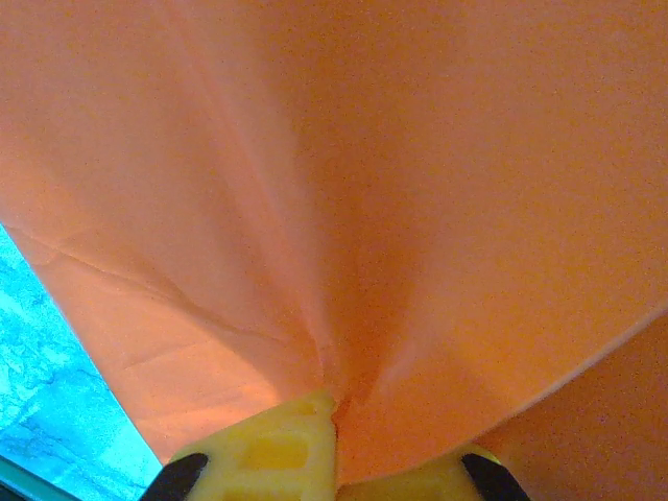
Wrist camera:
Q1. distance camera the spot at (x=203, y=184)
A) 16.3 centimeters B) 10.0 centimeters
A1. B

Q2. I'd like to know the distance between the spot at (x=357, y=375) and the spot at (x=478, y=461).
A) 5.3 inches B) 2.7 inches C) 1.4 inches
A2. C

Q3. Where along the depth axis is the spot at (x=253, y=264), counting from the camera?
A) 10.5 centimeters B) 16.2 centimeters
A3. A

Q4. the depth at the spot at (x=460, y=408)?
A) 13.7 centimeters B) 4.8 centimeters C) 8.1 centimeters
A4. C

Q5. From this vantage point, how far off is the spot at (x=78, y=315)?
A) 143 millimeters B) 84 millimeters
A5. A

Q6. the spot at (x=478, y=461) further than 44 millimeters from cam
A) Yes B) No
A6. A

